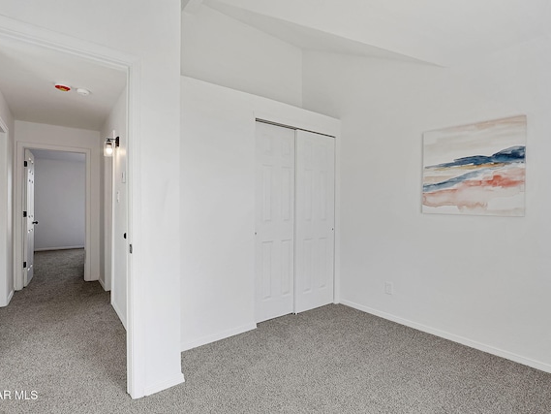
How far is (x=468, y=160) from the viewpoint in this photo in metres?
2.68

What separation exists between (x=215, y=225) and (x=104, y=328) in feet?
4.80

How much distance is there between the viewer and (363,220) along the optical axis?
3.49 m

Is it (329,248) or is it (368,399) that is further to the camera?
(329,248)

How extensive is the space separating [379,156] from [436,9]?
1.45 meters

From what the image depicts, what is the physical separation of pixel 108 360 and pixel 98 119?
297 centimetres

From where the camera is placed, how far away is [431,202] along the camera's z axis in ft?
9.58

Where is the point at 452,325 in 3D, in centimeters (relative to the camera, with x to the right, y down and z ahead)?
(155, 103, 280)

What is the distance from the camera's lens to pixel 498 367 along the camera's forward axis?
7.63ft

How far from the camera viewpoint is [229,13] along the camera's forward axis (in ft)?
11.2

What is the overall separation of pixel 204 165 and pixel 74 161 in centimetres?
676

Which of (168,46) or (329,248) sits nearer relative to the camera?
(168,46)

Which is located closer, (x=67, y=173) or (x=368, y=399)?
(x=368, y=399)

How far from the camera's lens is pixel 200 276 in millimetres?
2710

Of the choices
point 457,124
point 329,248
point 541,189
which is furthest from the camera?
point 329,248

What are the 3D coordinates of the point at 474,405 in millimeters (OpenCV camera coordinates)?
(1179, 1172, 1890)

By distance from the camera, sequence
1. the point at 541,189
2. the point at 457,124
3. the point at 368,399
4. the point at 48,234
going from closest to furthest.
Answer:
the point at 368,399 → the point at 541,189 → the point at 457,124 → the point at 48,234

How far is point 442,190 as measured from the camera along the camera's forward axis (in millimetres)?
2847

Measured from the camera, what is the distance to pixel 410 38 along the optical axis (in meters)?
2.49

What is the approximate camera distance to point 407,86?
3092mm

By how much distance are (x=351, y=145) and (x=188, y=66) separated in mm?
1899

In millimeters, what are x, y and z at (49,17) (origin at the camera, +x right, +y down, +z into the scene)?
(-1173, -983, 1697)

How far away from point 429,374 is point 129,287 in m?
2.08
